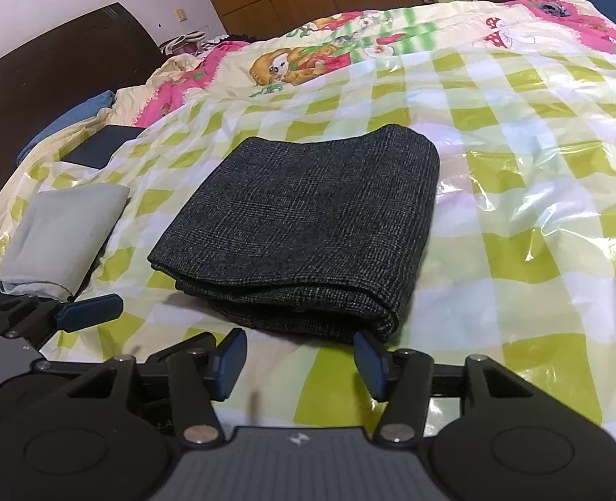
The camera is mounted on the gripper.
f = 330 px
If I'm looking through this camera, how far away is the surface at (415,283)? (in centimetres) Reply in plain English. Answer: I'd say 22.6 cm.
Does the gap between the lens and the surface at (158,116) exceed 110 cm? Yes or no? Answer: No
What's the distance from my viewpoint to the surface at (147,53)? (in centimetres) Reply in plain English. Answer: Maybe 126.6 cm.
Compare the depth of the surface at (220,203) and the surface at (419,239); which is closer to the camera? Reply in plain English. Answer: The closer one is the surface at (419,239).
